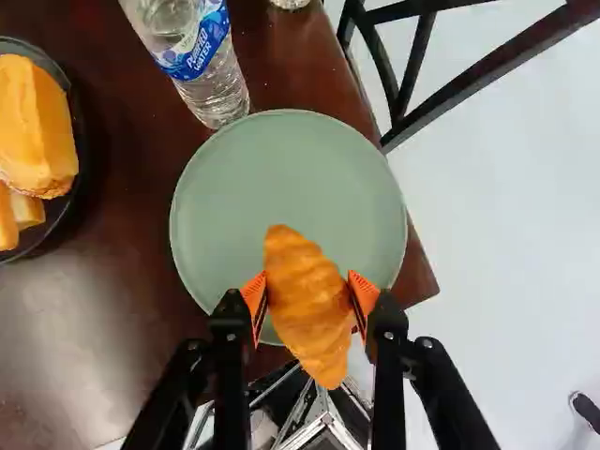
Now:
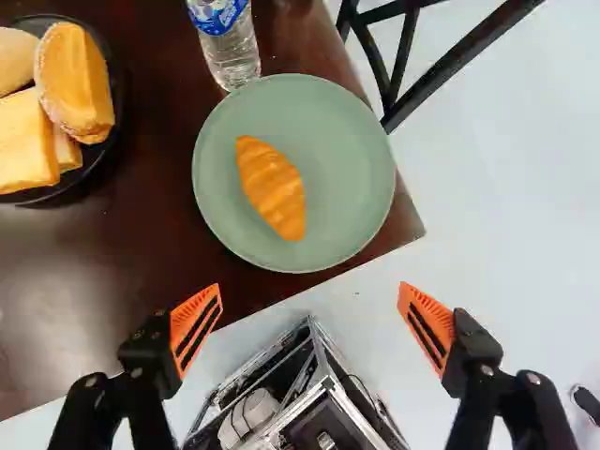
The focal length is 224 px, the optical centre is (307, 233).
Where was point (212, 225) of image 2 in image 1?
[194, 295]
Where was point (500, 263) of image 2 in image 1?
[506, 272]
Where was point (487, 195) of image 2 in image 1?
[495, 201]
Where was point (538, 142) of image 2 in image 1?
[552, 144]
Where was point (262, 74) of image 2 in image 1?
[251, 108]
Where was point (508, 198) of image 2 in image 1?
[518, 203]
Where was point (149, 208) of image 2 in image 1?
[123, 269]
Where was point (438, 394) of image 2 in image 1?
hidden
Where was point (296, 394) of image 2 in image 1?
[295, 425]
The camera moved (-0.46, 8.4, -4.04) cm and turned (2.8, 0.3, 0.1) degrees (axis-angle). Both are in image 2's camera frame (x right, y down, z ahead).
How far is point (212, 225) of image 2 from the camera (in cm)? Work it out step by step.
Same point in image 1: (194, 295)
Lens distortion: small
With the camera's turn undone = (194, 295) rotated by (-2.8, -0.3, -0.1) degrees = (191, 307)
Disparity in y = 307 - 225 = 82 px
Pixels from centre = 307 - 233 = 74 px
Depth = (focal length * move down - pixels from centre * move ahead) / disparity = (224 * 8.4 - 74 * (-4.04)) / 82 = (1881.6 - (-298.96)) / 82 = 2180.56 / 82 = 26.6 cm
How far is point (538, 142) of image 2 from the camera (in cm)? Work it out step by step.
Same point in image 1: (552, 144)
Lens distortion: too large to triangulate
Depth by eye: about 112.7 cm
